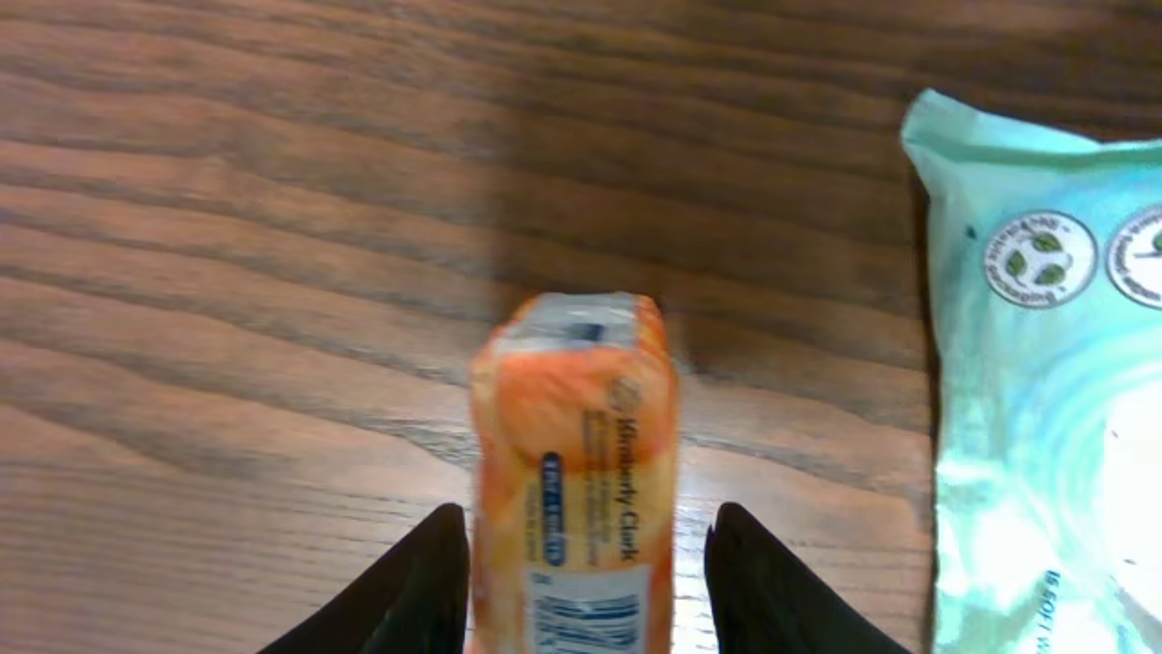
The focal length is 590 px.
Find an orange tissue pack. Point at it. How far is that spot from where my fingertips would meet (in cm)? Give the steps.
Where the fingertips would meet: pixel (579, 536), depth: about 9.5 cm
Orange tissue pack: pixel (578, 475), depth: about 7.3 cm
Ahead = object depth - fingertip depth = 7.3 - 9.5 = -2.2 cm
Right of the fingertips: about 0.0 cm
Down from the fingertips: about -1.6 cm
Total distance = sqrt(ahead^2 + right^2 + down^2) = sqrt((-2.2)^2 + 0.0^2 + (-1.6)^2) = 2.7 cm
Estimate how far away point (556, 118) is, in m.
0.112
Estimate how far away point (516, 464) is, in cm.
7.4
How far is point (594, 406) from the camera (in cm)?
7.2
